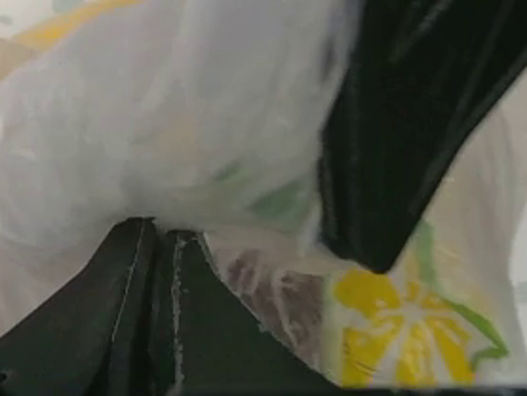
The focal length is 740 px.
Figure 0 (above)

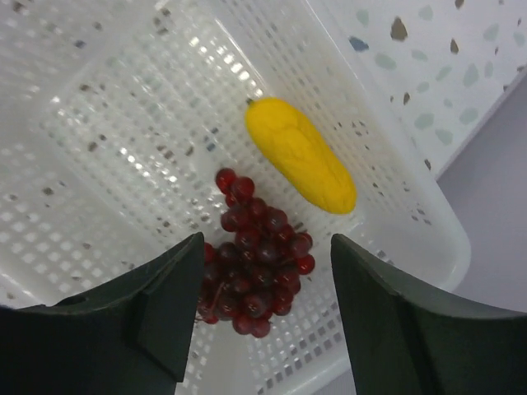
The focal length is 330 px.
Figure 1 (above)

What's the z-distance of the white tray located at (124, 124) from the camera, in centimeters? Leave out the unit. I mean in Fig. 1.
28.4
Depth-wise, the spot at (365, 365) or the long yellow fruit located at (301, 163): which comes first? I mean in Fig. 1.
spot at (365, 365)
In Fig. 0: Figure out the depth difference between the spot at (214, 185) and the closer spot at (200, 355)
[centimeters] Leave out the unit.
4.3
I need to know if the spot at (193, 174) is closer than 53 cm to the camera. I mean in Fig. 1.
yes
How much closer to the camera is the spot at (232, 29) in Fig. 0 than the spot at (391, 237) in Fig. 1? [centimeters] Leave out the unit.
19.1
